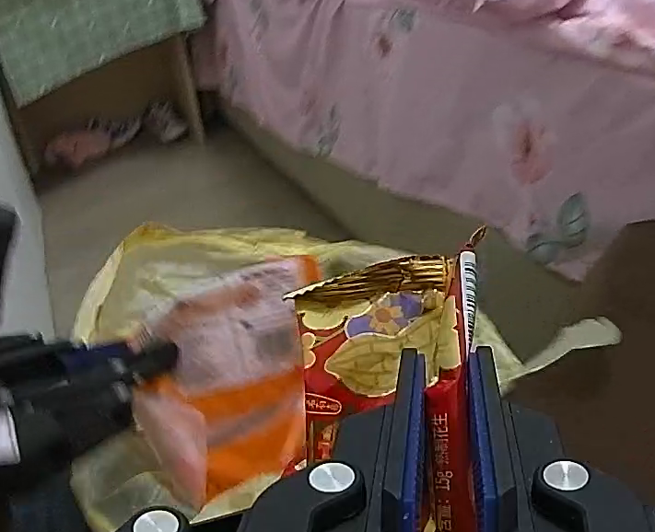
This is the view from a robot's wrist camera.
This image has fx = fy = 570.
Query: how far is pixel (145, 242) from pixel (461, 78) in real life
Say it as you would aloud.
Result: four hundred sixty-four millimetres
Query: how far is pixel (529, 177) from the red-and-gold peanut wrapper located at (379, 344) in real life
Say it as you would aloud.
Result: five hundred fifty millimetres
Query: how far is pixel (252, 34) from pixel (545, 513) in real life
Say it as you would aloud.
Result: one thousand three hundred sixty-four millimetres
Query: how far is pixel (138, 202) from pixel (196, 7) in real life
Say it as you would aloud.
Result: five hundred sixty-one millimetres
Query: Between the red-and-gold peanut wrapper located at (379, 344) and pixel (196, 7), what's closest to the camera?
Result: the red-and-gold peanut wrapper located at (379, 344)
